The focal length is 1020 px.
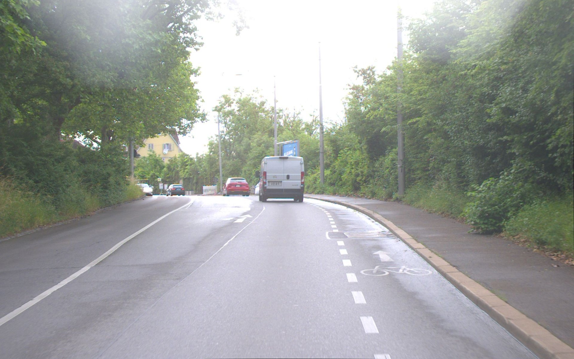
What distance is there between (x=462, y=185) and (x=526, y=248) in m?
14.2

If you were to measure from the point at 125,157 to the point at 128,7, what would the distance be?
12.1 meters

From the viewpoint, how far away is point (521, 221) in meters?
18.5

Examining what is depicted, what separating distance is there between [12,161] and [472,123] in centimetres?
1394

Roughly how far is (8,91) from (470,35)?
38.6 feet

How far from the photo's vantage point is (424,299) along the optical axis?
38.1ft

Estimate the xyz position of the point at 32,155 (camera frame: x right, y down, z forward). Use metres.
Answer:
(-7.69, -0.62, 31.21)

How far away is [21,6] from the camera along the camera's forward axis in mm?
21909

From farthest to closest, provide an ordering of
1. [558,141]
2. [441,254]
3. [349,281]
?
[558,141] → [441,254] → [349,281]

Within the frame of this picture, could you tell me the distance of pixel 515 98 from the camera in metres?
18.2

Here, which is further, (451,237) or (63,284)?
(451,237)

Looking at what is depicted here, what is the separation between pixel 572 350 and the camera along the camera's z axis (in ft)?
25.5

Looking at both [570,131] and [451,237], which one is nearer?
[570,131]

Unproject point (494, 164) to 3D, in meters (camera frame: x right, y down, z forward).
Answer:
(5.01, -0.28, 24.56)

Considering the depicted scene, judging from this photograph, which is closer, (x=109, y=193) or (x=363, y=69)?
(x=109, y=193)

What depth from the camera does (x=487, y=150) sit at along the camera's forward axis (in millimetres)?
24628

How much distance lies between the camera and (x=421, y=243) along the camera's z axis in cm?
1845

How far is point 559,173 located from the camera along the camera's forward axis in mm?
19140

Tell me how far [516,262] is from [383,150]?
1455 inches

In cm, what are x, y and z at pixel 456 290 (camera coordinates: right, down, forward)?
(209, 138, 1248)

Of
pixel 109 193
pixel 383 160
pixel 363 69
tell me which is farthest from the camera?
pixel 363 69

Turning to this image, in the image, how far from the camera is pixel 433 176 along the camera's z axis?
36.6 m

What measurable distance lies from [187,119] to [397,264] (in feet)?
139
